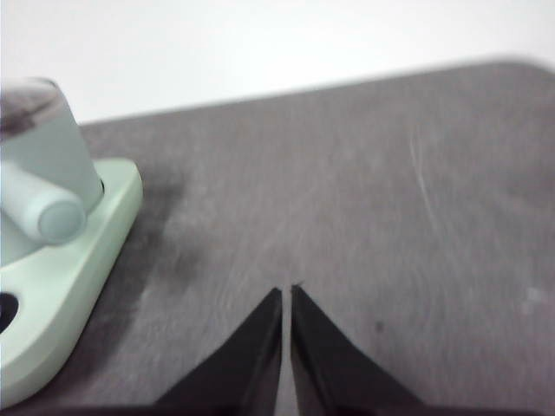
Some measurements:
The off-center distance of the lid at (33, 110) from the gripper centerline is 0.171 m left.
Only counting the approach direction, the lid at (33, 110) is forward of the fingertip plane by 0.169 m.
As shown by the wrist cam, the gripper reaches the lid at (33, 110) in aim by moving up.
